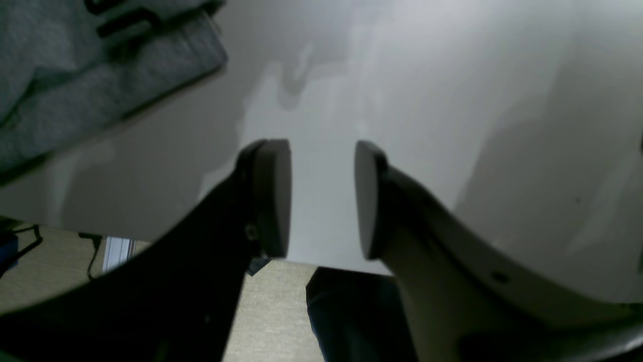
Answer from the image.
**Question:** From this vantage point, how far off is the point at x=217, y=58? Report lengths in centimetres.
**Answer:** 18.7 centimetres

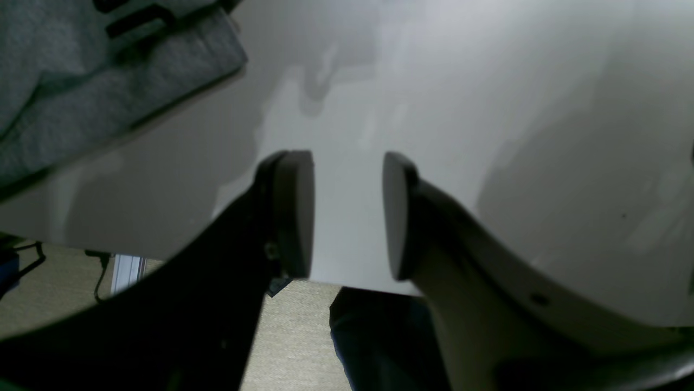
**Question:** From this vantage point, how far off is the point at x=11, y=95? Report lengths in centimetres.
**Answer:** 15.9 centimetres

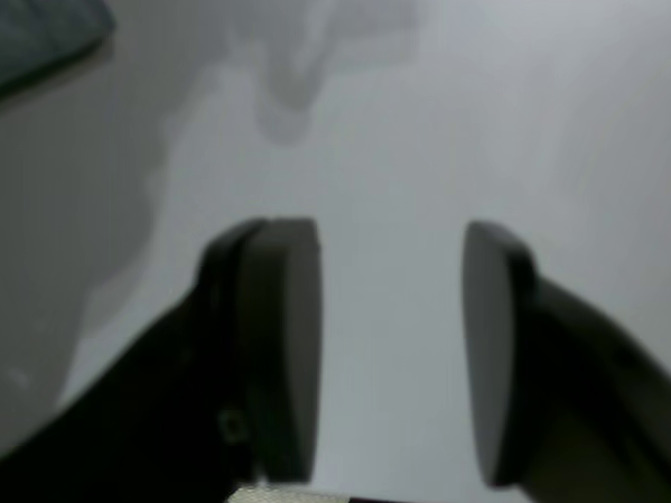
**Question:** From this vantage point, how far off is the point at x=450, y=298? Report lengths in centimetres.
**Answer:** 25.5 centimetres

